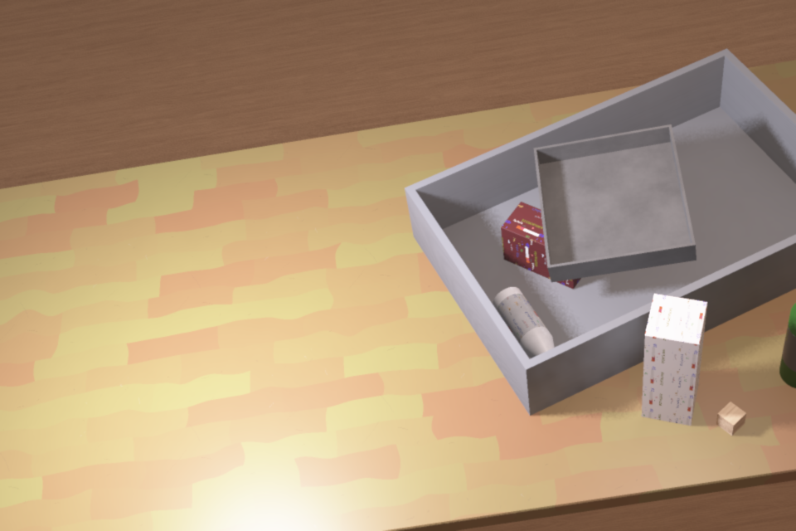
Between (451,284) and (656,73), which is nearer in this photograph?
(451,284)

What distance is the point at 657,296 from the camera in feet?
5.40

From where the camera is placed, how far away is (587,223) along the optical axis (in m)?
1.88

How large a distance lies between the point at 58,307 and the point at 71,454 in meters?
0.29

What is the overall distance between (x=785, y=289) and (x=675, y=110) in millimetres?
392

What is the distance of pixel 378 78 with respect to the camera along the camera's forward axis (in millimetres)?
3458

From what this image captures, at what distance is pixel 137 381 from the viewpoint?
1.92 metres

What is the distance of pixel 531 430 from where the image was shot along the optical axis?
1.77 m

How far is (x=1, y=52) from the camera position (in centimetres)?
375.5

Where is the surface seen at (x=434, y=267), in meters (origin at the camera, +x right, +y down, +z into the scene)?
(0.058, 0.003, 1.985)

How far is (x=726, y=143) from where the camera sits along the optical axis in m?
2.07

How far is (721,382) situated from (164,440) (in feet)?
2.72

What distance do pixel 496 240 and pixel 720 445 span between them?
0.50m

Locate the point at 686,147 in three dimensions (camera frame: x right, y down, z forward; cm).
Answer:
(49.0, -20.1, 207.9)

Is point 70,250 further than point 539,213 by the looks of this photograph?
Yes

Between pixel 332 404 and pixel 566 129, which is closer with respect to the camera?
pixel 332 404

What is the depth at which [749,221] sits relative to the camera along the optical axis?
77.16 inches

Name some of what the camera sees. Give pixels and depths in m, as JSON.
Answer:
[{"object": "box", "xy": [672, 358], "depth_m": 1.632}, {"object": "bottle", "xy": [523, 322], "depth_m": 1.835}]
